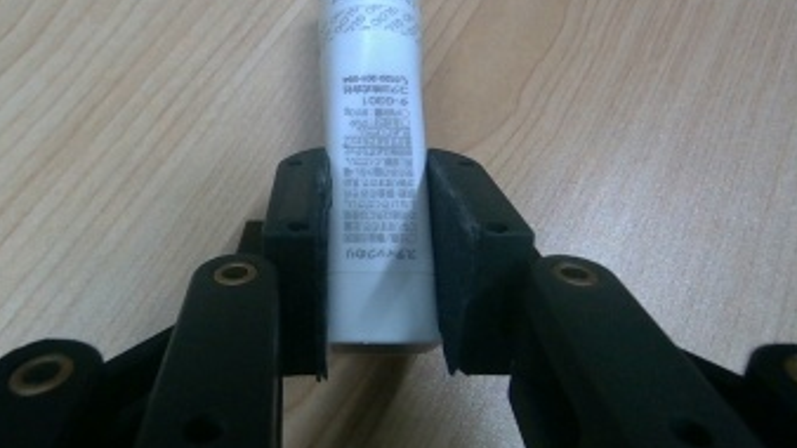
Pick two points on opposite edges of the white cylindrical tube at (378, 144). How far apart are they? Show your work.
True size ≈ 1.8 cm
Edges: (327, 146), (423, 143)
Size in pixels = √((423 − 327)² + (146 − 143)²) = 96 px
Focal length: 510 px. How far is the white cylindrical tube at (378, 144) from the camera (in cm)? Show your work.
Depth = focal length × true size ÷ size in pixels = 510 × 1.8 ÷ 96 = 9.6 cm
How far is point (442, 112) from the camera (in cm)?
12.8
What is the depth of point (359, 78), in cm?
9.7
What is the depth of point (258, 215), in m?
0.118
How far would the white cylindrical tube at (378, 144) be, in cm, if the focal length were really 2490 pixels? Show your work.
Depth = focal length × true size ÷ size in pixels = 2490 × 1.8 ÷ 96 = 46.7 cm
